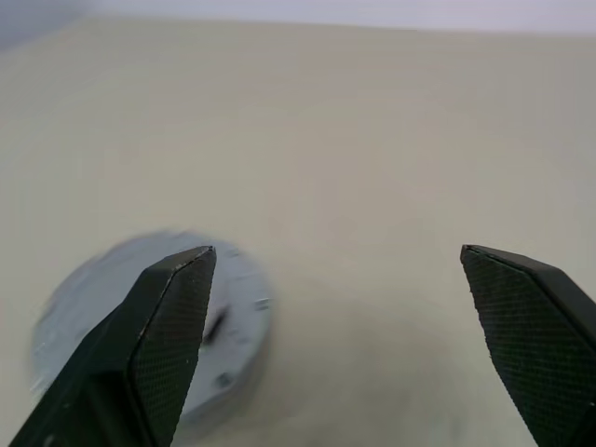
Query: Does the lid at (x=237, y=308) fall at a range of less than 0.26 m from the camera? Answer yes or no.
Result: yes
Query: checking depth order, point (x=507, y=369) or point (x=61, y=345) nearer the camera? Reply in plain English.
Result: The nearer to the camera, of point (x=507, y=369) and point (x=61, y=345), is point (x=507, y=369).
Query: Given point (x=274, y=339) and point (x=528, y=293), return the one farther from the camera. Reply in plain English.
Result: Of the pair point (x=274, y=339) and point (x=528, y=293), the one farther out is point (x=274, y=339).
